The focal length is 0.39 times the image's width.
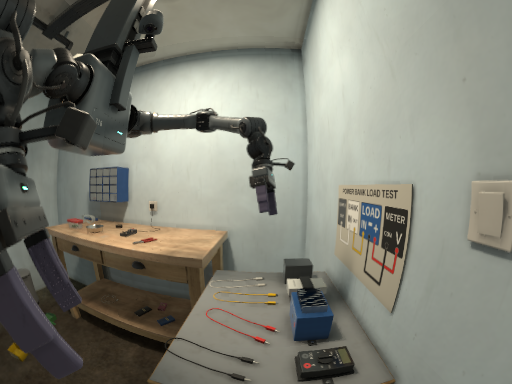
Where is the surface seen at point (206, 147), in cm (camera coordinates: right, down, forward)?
(-38.4, -34.5, 148.0)

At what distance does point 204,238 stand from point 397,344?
1168 millimetres

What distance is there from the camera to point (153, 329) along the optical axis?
1.000 meters

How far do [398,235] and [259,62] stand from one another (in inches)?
64.43

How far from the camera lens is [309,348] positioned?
0.393m

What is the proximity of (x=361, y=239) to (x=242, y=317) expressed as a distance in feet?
1.481

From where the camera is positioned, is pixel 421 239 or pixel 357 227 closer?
pixel 421 239

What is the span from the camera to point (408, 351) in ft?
0.739

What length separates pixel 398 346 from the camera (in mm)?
263

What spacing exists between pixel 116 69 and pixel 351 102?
2.797 ft

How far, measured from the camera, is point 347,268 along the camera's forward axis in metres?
0.643

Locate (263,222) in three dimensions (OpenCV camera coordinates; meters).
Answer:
(0.056, 0.228, 1.472)

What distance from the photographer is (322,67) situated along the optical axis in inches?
35.44

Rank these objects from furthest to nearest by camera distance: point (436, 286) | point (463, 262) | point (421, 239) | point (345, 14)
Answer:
point (345, 14) → point (421, 239) → point (436, 286) → point (463, 262)

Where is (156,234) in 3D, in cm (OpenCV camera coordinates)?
(-69.7, 29.8, 124.9)

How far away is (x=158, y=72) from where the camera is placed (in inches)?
58.57

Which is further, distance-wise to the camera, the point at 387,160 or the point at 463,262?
the point at 387,160

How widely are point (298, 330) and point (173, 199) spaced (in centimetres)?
136.5

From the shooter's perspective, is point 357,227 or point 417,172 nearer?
point 417,172

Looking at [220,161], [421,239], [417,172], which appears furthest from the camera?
[220,161]

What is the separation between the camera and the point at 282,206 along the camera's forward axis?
57.52 inches

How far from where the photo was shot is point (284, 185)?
1.456 meters

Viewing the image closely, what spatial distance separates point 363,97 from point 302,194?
98.9cm
